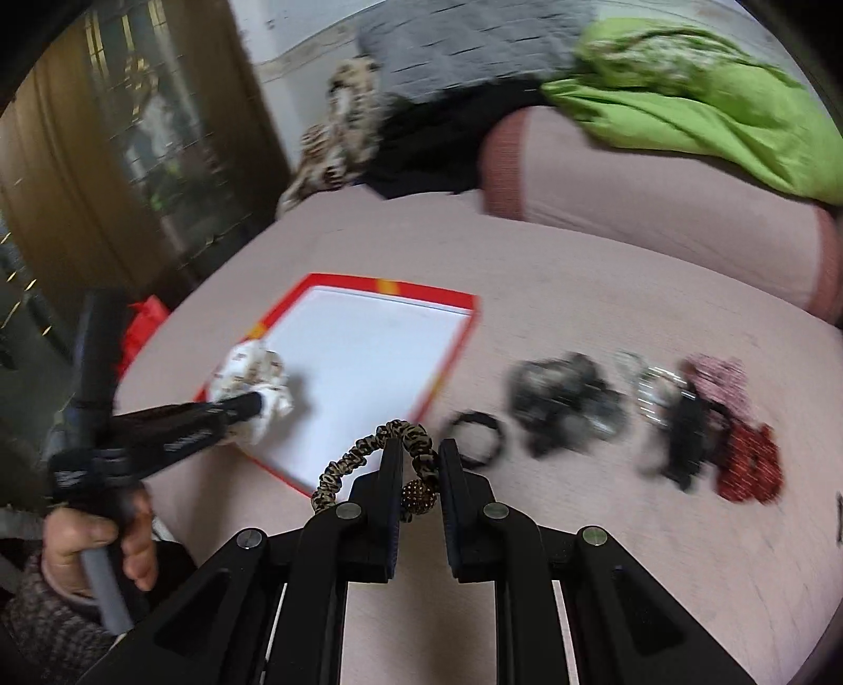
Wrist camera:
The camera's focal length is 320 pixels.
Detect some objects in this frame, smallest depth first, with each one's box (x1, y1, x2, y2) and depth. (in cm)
black hair tie: [446, 411, 506, 469]; 27.8 cm
white board with red frame: [247, 273, 479, 496]; 34.7 cm
black cloth: [361, 79, 548, 199]; 56.1 cm

